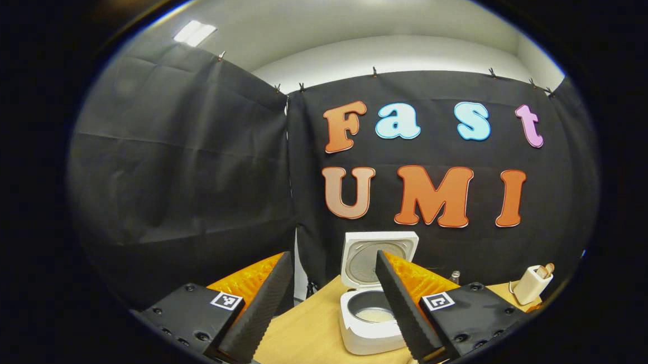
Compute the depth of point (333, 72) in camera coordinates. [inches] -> About 42 in.
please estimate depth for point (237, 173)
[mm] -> About 807 mm.
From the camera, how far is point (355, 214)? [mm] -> About 928 mm.
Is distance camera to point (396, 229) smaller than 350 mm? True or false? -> False.
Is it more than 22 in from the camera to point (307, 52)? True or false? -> True.
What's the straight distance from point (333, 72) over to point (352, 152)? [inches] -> About 29 in.
